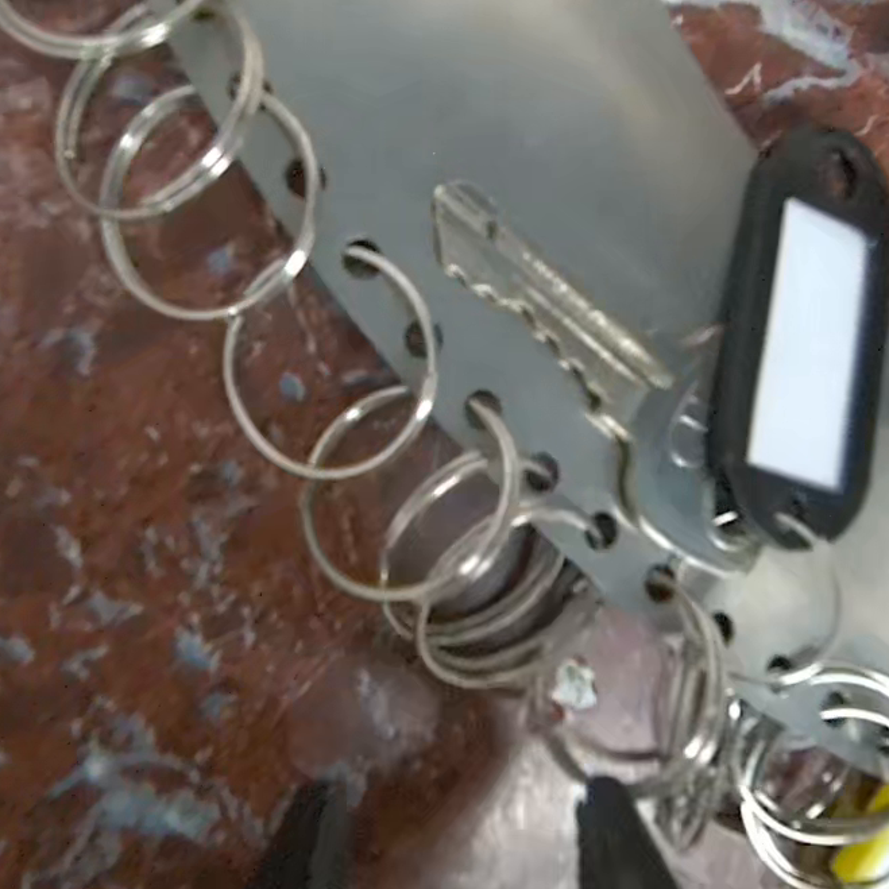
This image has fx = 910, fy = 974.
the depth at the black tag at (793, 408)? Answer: 105 mm
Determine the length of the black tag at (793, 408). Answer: 47 mm
